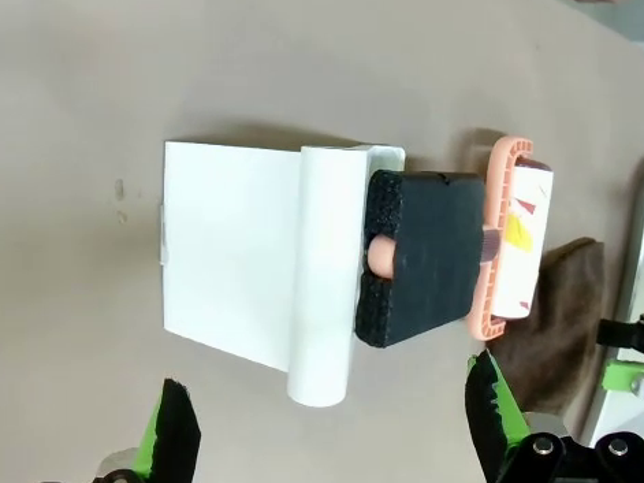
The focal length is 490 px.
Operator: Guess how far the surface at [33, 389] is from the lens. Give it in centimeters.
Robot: 23.5 centimeters
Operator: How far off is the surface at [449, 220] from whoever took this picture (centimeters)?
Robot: 23.0 centimeters
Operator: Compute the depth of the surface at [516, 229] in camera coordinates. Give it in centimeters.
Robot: 30.0 centimeters
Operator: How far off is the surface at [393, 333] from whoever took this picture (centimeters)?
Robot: 21.9 centimeters
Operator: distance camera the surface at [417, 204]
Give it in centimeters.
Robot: 21.0 centimeters
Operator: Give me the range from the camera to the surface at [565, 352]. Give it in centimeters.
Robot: 40.3 centimeters
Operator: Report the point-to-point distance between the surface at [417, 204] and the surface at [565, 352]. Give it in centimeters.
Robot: 28.8 centimeters
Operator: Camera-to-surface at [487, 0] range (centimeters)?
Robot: 30.8 centimeters
